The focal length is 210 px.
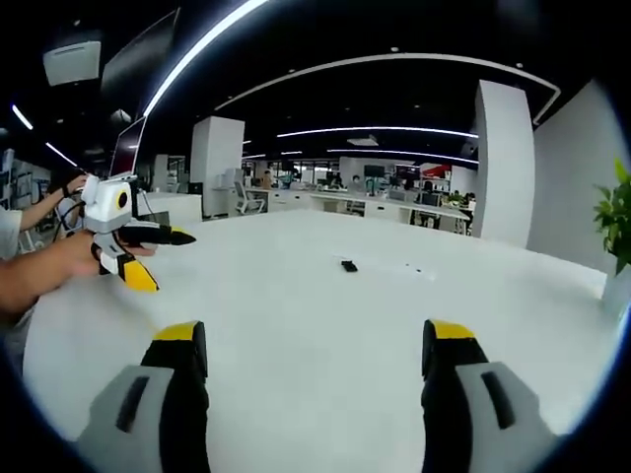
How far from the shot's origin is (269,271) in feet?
1.127

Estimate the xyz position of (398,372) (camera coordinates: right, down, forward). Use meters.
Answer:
(0.074, 0.122, 0.141)

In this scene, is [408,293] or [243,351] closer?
[243,351]

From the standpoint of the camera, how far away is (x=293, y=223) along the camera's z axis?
2.423ft

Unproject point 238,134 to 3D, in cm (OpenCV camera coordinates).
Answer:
(-193.2, -253.7, 456.6)

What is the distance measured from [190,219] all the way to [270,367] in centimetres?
212.6

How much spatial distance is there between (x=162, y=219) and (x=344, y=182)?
13.576ft

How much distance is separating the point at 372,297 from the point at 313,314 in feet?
0.303

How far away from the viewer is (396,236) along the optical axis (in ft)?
2.093

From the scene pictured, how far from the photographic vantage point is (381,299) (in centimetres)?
26.9

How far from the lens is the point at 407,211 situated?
237.6 cm

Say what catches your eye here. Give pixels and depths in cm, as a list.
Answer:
- white power strip (399, 266): 38.6 cm

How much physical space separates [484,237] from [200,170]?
552.5 centimetres

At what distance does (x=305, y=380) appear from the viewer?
0.452 feet

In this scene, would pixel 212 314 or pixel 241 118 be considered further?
pixel 241 118

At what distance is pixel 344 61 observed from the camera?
208.1cm

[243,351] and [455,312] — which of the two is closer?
[243,351]

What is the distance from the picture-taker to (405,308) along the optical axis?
0.792 ft
